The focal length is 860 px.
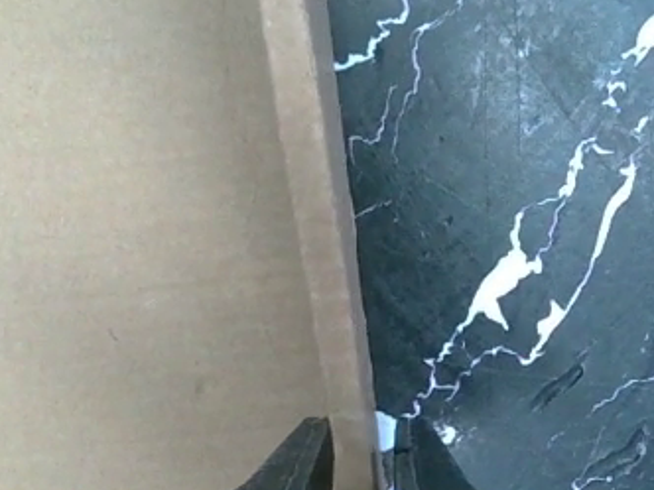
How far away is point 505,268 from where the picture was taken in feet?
0.536

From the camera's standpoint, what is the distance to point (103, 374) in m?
0.171

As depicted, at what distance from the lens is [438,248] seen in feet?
0.536

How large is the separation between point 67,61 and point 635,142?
0.103 metres

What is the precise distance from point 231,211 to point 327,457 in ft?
0.169

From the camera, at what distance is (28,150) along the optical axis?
16.2 cm

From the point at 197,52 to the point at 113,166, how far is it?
26 mm

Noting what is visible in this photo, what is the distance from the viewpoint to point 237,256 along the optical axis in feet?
0.535

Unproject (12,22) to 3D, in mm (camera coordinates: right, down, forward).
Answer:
(-54, -38, 157)

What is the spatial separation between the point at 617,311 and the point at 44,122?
0.113 meters

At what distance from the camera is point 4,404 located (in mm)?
173

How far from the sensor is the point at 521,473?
0.173m

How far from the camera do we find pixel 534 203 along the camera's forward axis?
0.160 meters

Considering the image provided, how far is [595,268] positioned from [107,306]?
94mm

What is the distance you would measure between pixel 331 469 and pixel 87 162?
0.235 ft

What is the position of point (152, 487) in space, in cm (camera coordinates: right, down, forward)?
(-3.6, 5.0, 17.5)

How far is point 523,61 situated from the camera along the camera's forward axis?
0.155 m

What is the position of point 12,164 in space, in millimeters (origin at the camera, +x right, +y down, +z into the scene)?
(-56, -14, 162)
